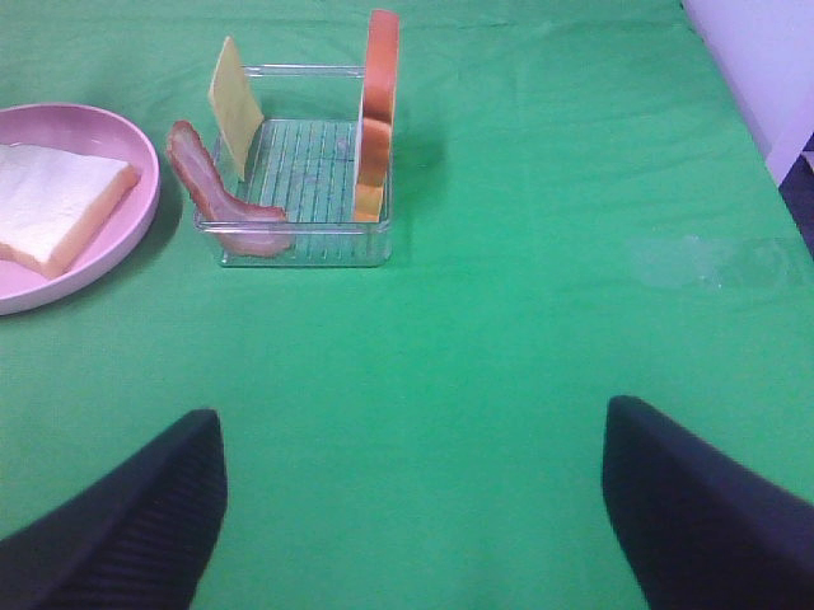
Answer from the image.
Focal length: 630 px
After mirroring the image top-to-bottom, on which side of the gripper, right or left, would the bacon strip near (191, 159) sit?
left
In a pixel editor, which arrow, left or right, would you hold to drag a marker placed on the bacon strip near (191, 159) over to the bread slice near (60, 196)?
left
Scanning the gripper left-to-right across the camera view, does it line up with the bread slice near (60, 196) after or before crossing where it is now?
before
